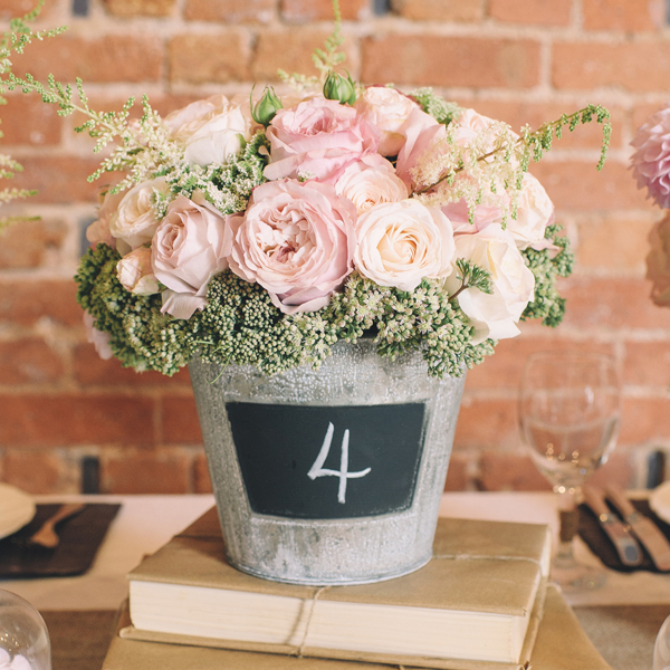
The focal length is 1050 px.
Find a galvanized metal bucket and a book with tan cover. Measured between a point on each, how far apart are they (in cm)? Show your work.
Galvanized metal bucket: at (327, 465), depth ~ 60.3 cm
Book with tan cover: at (354, 618), depth ~ 59.1 cm
Offset across the image ~ 8.6 cm
Depth offset = 60.3 - 59.1 = 1.2 cm
Straight-line distance = sqrt(offset across the image**2 + depth offset**2) = sqrt(8.6**2 + 1.2**2) = 8.7 cm
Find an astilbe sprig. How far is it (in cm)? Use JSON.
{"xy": [495, 161], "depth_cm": 55.1}
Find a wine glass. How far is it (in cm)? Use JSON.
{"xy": [568, 438], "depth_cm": 77.2}
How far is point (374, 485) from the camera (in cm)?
61.1
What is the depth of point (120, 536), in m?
0.82
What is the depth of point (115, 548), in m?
0.79
